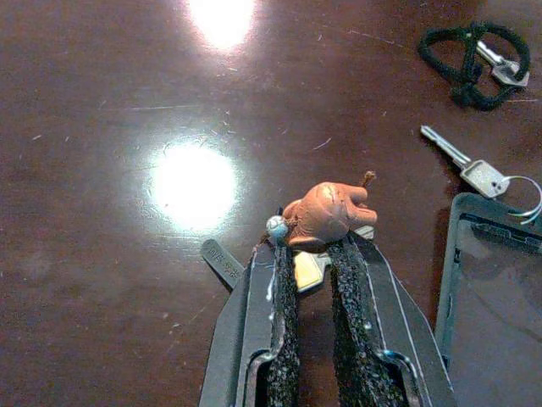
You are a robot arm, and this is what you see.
<question>Which one, the key at column 483, row 177 or the small brown hand-shaped charm at column 332, row 209, is not the leftmost of the two?</question>
<answer>the key</answer>
<question>Which direction, right or left, would you tug the key at column 483, row 177 to get it farther from the middle of the image?</question>
<answer>right</answer>
<question>Would a depth camera at this viewpoint give the key at column 483, row 177 a greater depth reading than the small brown hand-shaped charm at column 332, row 209?</question>
<answer>yes</answer>
<question>In a depth visualization where nearer surfaces are drawn brighter, which would appear brighter, the key at column 483, row 177 or the small brown hand-shaped charm at column 332, row 209?</question>
<answer>the small brown hand-shaped charm</answer>
